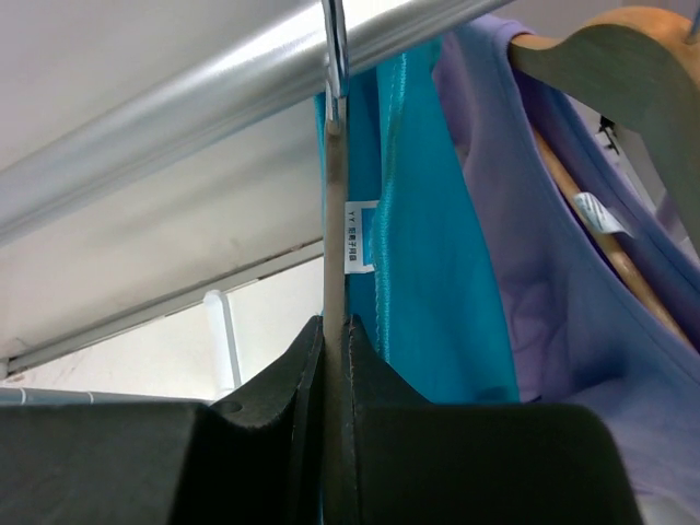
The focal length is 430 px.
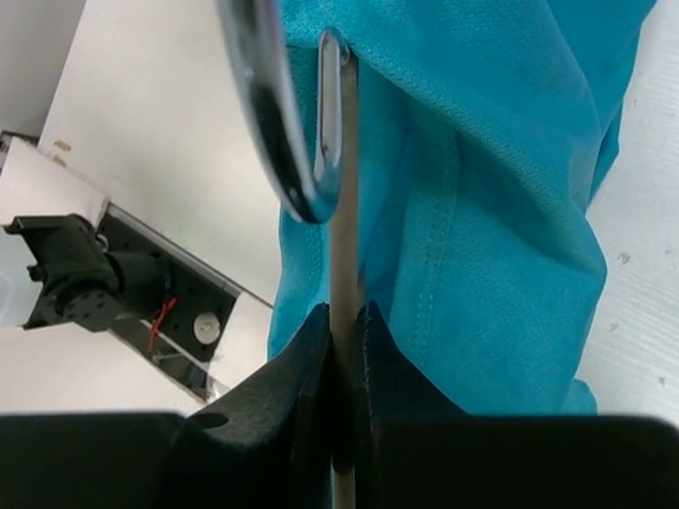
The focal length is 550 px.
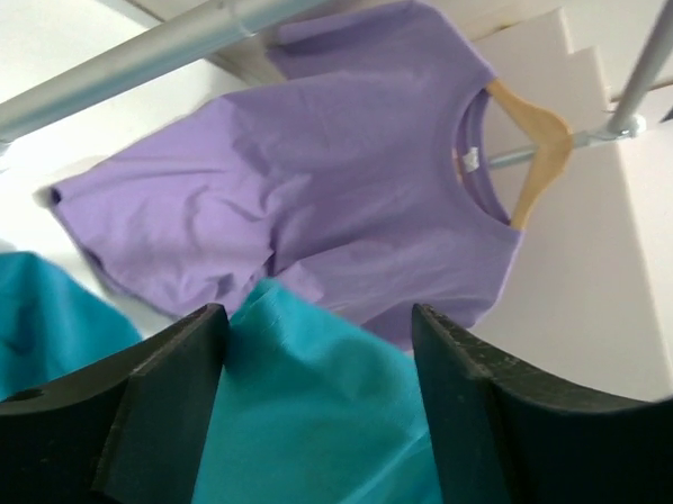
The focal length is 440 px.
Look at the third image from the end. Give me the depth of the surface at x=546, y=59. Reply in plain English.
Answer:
The surface at x=546, y=59 has a depth from the camera of 20.0 centimeters.
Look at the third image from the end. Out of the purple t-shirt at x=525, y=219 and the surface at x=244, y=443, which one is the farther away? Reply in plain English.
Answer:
Of the pair the purple t-shirt at x=525, y=219 and the surface at x=244, y=443, the one farther out is the purple t-shirt at x=525, y=219.
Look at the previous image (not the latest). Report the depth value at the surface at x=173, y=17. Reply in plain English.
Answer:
The estimated depth of the surface at x=173, y=17 from the camera is 57.5 centimeters.
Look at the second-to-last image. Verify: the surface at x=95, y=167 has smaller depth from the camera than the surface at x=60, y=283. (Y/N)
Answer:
N.
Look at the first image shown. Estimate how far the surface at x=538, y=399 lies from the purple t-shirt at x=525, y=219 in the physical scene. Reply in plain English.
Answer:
The distance separating the purple t-shirt at x=525, y=219 and the surface at x=538, y=399 is roughly 24.4 centimeters.
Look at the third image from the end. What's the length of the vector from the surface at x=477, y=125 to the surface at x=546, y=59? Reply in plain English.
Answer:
From the surface at x=477, y=125 to the surface at x=546, y=59 it is 10.2 centimeters.
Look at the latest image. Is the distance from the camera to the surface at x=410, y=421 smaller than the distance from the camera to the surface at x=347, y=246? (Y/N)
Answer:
Y.
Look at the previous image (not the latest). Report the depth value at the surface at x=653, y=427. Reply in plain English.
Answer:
The surface at x=653, y=427 sits 3.2 centimeters from the camera.
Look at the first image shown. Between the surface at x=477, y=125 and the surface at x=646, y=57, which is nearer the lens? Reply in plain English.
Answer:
For the surface at x=646, y=57 versus the surface at x=477, y=125, closer to the camera is the surface at x=646, y=57.
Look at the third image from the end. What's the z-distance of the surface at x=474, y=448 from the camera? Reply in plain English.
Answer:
Seen from the camera, the surface at x=474, y=448 lies at a depth of 3.1 centimeters.
